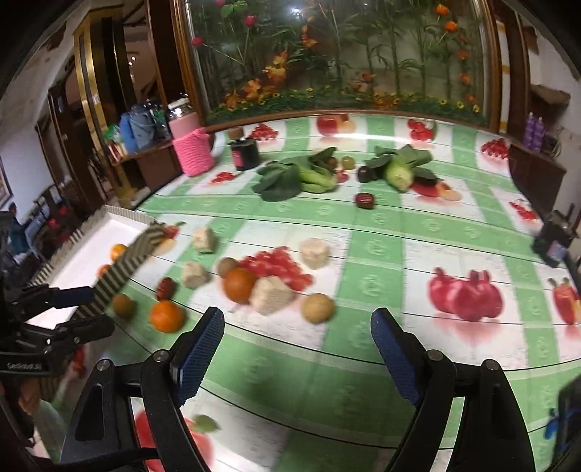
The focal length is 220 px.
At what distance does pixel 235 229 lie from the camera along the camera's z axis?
0.274 metres

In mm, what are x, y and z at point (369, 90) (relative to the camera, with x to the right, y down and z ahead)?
(379, -833, 905)

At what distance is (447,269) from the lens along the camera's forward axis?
0.183 metres

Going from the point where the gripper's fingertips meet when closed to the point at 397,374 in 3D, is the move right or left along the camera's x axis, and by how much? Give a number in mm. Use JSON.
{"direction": "right", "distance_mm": 40}

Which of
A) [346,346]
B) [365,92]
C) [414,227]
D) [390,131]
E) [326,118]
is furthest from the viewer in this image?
[365,92]

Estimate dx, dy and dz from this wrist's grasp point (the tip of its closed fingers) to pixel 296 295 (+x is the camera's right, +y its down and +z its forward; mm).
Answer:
(-1, 2, 60)

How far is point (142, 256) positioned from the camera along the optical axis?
247 millimetres

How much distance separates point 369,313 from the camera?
16.6 centimetres

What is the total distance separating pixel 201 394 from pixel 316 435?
3.43 inches

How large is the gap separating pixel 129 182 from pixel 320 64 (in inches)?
73.04

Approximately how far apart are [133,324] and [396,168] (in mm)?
385

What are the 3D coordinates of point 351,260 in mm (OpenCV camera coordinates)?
(53, 10, 209)

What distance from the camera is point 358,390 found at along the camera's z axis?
0.406 ft

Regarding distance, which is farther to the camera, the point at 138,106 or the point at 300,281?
the point at 138,106

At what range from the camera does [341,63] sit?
0.846 m

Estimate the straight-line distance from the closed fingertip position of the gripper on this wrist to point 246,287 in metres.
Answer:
0.061

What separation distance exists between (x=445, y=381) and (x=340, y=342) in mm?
104

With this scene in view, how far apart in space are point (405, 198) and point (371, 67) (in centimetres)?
106.1

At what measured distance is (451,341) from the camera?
132mm

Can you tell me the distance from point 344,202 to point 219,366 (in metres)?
0.241

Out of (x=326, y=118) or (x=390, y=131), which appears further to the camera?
(x=326, y=118)

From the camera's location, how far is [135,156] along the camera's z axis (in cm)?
123.5

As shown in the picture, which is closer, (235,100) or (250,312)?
(250,312)

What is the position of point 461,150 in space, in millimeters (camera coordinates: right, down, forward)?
(350, -212, 344)

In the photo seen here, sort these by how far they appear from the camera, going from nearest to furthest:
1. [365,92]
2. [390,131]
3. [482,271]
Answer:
[482,271]
[390,131]
[365,92]

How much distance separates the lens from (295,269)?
0.211 metres

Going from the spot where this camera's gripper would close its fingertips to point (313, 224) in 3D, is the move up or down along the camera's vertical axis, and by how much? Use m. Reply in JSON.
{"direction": "up", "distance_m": 0.066}
